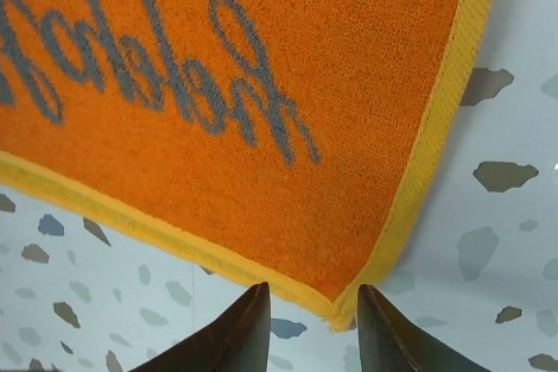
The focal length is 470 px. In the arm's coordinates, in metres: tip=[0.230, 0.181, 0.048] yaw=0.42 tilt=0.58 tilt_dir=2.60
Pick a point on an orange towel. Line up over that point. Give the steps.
Orange towel: pixel (242, 107)
Where the gripper would land: (344, 254)
Gap right in the image ≈ -0.038 m
Gap up in the image ≈ 0.053 m
Image right, in the arm's axes = (cos(yaw), sin(yaw)) = (cos(0.42), sin(0.42)) = (0.913, 0.408)
Image up, in the arm's axes = (-sin(yaw), cos(yaw)) = (-0.408, 0.913)
Move = gap right × image right + gap up × image up = -0.038 × (0.913, 0.408) + 0.053 × (-0.408, 0.913) = (-0.056, 0.033) m
Goal = tip + move = (0.230, 0.181) + (-0.056, 0.033) = (0.174, 0.214) m
Length of the move = √((-0.056)² + 0.033²) = 0.065 m
Lined up already (within 0.02 m)? 0.065 ≥ 0.02, so no
